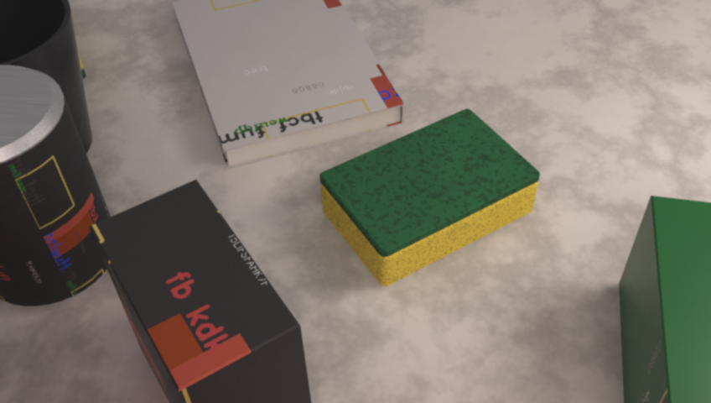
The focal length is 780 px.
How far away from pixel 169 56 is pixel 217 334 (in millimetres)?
331

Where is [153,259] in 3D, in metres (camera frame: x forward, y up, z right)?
(0.312, -0.023, -0.081)

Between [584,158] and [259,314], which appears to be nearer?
[259,314]

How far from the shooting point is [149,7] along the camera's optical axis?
2.005ft

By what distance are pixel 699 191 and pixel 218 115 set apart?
0.298m

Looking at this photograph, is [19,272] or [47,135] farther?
[19,272]

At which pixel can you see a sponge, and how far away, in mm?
(427, 195), 421 mm

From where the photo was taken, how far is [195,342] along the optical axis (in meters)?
0.285

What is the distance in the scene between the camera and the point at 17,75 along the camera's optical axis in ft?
1.233

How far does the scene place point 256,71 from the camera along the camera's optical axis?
0.525 m

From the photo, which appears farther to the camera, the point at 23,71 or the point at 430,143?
the point at 430,143

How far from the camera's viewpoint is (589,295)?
0.412 metres

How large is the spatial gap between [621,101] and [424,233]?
201 mm

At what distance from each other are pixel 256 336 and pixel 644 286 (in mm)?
183

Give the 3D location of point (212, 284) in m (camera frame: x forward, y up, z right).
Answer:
(0.303, -0.032, -0.056)

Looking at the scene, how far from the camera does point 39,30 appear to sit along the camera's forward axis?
0.482 meters

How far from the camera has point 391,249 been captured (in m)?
0.397

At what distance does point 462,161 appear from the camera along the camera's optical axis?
43.8 centimetres
